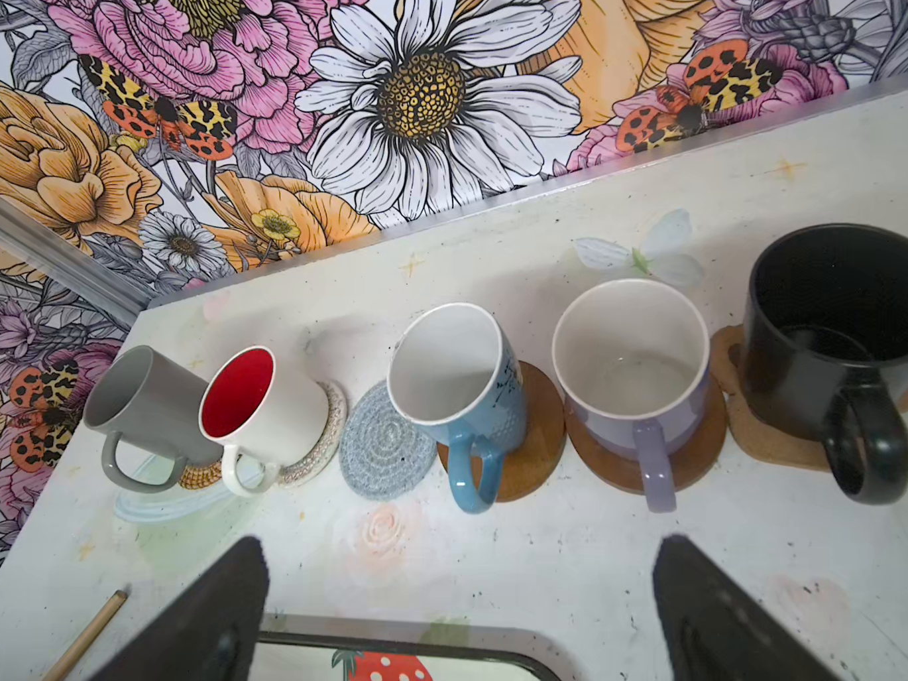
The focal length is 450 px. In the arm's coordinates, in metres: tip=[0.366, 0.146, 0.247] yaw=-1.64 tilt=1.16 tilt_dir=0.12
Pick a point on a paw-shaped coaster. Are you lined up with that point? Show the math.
Paw-shaped coaster: at (758, 436)
Spot straight below the gripper: (616, 633)
Error right in the picture ≈ 0.111 m
Error up in the picture ≈ 0.095 m
Picture right, in the arm's axes = (cos(yaw), sin(yaw)) = (cos(-1.64), sin(-1.64)) = (-0.069, -0.998)
Picture up, in the arm's axes = (-sin(yaw), cos(yaw)) = (0.998, -0.069)
Move = error right · picture right + error up · picture up = 0.111 · (-0.069, -0.998) + 0.095 · (0.998, -0.069) = (0.087, -0.117) m
New position = tip + move = (0.366, 0.146) + (0.087, -0.117) = (0.453, 0.029) m
Distance to move = √(0.087² + (-0.117)²) = 0.146 m
Lined up (within 0.02 m)? 0.146 ≥ 0.02, so no
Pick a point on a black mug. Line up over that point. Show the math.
Black mug: at (849, 313)
Spot straight below the gripper: (616, 633)
Error right in the picture ≈ 0.175 m
Error up in the picture ≈ 0.143 m
Picture right, in the arm's axes = (cos(yaw), sin(yaw)) = (cos(-1.64), sin(-1.64)) = (-0.069, -0.998)
Picture up, in the arm's axes = (-sin(yaw), cos(yaw)) = (0.998, -0.069)
Move = error right · picture right + error up · picture up = 0.175 · (-0.069, -0.998) + 0.143 · (0.998, -0.069) = (0.131, -0.185) m
New position = tip + move = (0.366, 0.146) + (0.131, -0.185) = (0.497, -0.039) m
Distance to move = √(0.131² + (-0.185)²) = 0.227 m
Lined up before the move (within 0.02 m)? 0.227 ≥ 0.02, so no
